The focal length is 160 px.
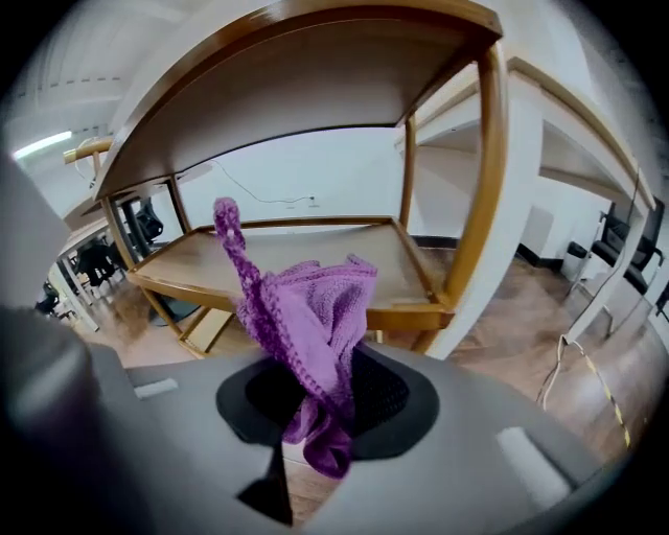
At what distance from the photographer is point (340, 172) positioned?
3.106 feet

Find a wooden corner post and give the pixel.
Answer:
(487, 199)

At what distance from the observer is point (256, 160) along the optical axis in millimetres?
986

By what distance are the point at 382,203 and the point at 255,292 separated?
1070 millimetres

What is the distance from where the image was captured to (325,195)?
105.4 centimetres

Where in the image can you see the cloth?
[304, 324]

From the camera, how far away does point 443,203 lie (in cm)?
86.3

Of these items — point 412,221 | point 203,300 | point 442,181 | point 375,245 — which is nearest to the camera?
point 203,300

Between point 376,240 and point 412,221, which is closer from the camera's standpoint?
point 376,240

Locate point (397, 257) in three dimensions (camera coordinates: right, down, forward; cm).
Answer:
(8.5, -0.9, 20.3)

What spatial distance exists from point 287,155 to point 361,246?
1.071m

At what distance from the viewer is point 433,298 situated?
0.126 metres

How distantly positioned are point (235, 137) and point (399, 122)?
325 millimetres

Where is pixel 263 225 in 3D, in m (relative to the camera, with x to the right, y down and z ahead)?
(-0.188, -0.104, 0.395)

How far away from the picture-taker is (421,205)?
35.98 inches

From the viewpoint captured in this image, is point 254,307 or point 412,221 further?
point 412,221

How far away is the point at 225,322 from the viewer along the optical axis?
1.893ft

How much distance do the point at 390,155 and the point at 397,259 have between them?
36.89 inches

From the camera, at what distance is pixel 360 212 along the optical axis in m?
1.066
